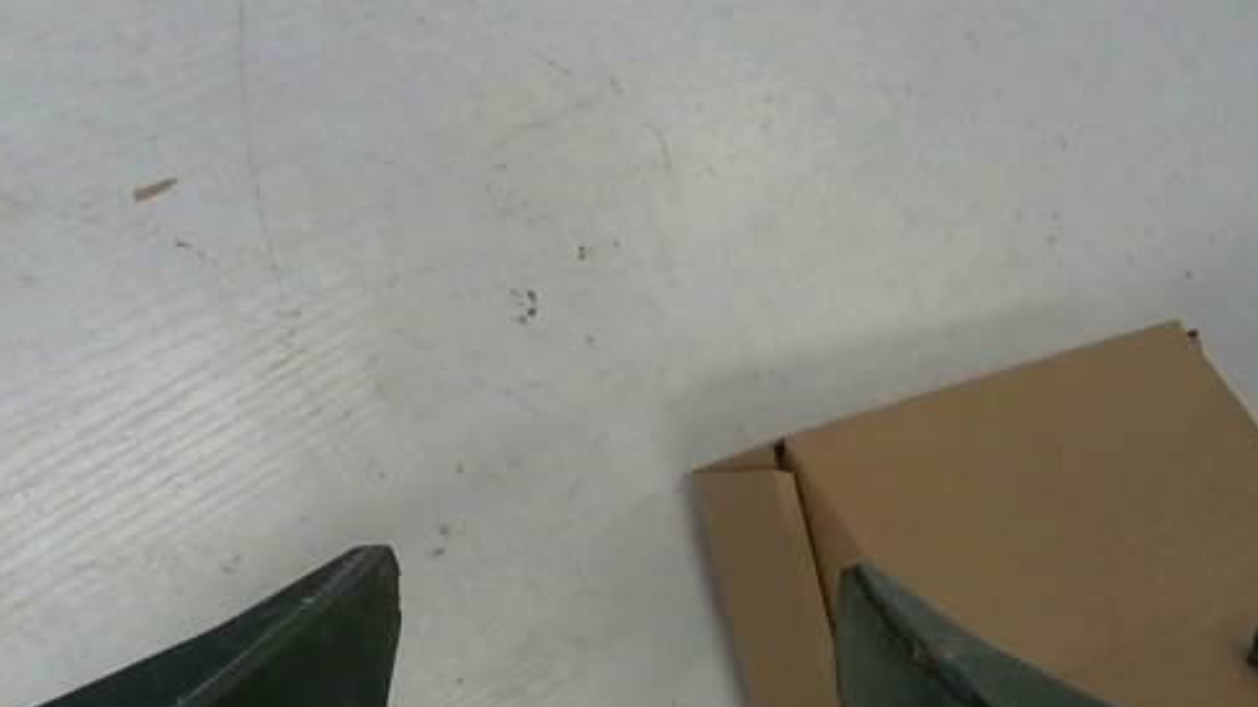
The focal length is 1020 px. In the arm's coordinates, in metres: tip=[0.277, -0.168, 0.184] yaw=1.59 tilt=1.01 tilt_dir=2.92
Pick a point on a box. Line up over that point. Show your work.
Box: at (1040, 520)
Where the gripper would land: (442, 559)
Error right in the picture ≈ 0.148 m
Error up in the picture ≈ 0.012 m
Picture right, in the arm's axes = (cos(yaw), sin(yaw)) = (cos(1.59), sin(1.59)) = (-0.019, 1.000)
Picture up, in the arm's axes = (-sin(yaw), cos(yaw)) = (-1.000, -0.019)
Move = error right * picture right + error up * picture up = 0.148 * (-0.019, 1.000) + 0.012 * (-1.000, -0.019) = (-0.015, 0.148) m
Goal = tip + move = (0.277, -0.168) + (-0.015, 0.148) = (0.262, -0.020) m
Distance to move = sqrt((-0.015)^2 + 0.148^2) = 0.149 m
Lined up already (within 0.02 m)? 0.149 >= 0.02, so no
